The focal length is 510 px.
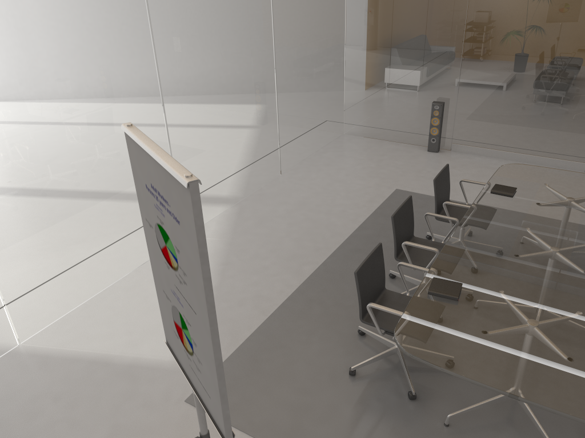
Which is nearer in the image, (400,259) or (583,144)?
(400,259)

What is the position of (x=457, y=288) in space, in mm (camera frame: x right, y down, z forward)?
(1019, 431, 3121)

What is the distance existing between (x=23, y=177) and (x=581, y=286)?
3.85 meters

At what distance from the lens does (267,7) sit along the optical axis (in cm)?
567

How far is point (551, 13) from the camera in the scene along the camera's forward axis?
5931mm

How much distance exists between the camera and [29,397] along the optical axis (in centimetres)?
347

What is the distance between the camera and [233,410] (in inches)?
130

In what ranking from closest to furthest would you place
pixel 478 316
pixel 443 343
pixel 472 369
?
pixel 472 369, pixel 443 343, pixel 478 316

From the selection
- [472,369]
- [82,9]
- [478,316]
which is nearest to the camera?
[472,369]

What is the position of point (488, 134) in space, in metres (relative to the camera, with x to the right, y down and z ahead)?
(2.66, -1.16, 6.90)

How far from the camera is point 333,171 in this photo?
676 cm

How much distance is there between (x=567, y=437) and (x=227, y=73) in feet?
14.3

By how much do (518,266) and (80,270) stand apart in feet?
11.2

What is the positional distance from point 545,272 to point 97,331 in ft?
11.0

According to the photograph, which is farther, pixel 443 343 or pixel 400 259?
pixel 400 259

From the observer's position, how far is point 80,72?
12.7 ft

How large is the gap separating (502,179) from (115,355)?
3.61m

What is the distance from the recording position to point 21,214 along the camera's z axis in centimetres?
372

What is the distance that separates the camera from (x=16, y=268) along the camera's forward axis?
12.4 ft

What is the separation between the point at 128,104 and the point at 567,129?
17.3 ft

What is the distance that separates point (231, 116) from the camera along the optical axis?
18.2 feet

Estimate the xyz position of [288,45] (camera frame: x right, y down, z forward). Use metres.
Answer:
(-0.05, -2.13, 6.21)
